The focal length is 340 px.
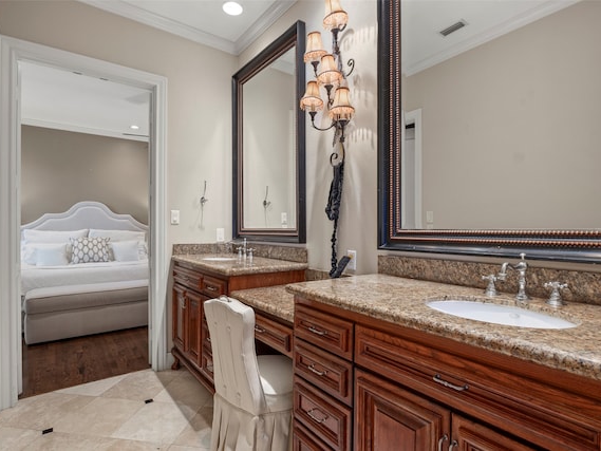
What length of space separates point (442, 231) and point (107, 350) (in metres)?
3.12

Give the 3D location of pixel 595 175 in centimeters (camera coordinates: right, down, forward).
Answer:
(95, -16, 113)

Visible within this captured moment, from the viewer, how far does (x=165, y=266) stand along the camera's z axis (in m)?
2.77

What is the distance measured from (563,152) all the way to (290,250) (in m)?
1.62

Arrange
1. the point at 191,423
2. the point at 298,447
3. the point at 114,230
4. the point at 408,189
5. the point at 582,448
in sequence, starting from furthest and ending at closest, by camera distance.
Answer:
the point at 114,230 > the point at 191,423 > the point at 408,189 > the point at 298,447 > the point at 582,448

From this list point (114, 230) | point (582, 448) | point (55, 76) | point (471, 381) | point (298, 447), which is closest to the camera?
point (582, 448)

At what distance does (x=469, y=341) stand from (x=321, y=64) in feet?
5.42

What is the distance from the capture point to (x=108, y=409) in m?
2.12

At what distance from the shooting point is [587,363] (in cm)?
63

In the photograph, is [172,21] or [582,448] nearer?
[582,448]

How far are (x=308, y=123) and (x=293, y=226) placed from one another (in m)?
0.71

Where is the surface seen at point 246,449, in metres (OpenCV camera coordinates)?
(-0.22, 0.92, 1.39)

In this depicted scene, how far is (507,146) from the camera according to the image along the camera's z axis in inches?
53.0

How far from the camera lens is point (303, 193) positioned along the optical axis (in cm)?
230

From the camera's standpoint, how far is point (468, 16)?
1498mm

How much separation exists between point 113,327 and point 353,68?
137 inches

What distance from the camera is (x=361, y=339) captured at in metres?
1.09

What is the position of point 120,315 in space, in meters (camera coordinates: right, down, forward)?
(-1.96, 0.98, 3.63)

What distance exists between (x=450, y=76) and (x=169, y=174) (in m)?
2.17

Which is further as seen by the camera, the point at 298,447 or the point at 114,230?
the point at 114,230

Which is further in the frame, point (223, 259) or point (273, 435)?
point (223, 259)

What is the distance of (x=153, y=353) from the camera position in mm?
2724

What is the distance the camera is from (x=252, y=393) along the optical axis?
1364 mm
